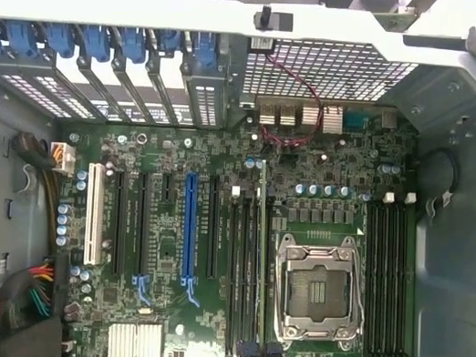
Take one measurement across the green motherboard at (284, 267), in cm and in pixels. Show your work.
Real size: about 30.2 cm
Endpoints: (73, 274), (413, 264)
Size in pixels = sqrt((413 - 73)^2 + (274 - 264)^2) = 340 px
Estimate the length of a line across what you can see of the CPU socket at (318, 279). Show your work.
Real size: about 8.3 cm
Endpoints: (318, 246), (318, 340)
Size in pixels = 340 - 246 = 94 px
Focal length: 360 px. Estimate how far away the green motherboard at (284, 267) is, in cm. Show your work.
Distance from the camera = focal length * real size / size in pixels = 360 * 30.2 / 340 = 32.0 cm
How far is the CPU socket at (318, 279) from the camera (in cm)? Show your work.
Distance from the camera = focal length * real size / size in pixels = 360 * 8.3 / 94 = 31.8 cm
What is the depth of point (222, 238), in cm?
32.0
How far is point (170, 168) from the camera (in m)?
0.321
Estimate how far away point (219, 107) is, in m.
0.265
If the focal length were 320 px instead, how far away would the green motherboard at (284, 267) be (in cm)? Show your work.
Distance from the camera = focal length * real size / size in pixels = 320 * 30.2 / 340 = 28.4 cm
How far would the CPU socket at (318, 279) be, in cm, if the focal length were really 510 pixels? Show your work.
Distance from the camera = focal length * real size / size in pixels = 510 * 8.3 / 94 = 45.0 cm
